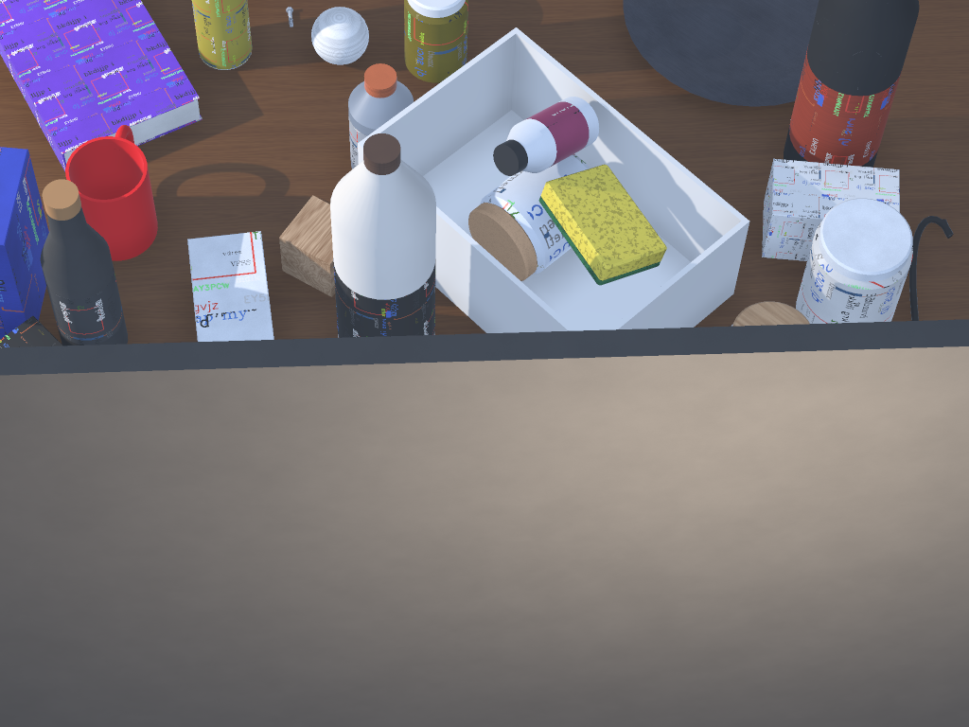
Seen from the camera, the sponge at (602, 224) lies at a depth of 7 feet.
Going straight from the block at (310, 246) to the sponge at (602, 224) covers 1 foot.
The distance between the lens and the bottle at (384, 246) is 6 feet.
The ball at (340, 35) has a depth from the camera of 7 feet.
From the lens, pixel (691, 292) is about 7 feet away.
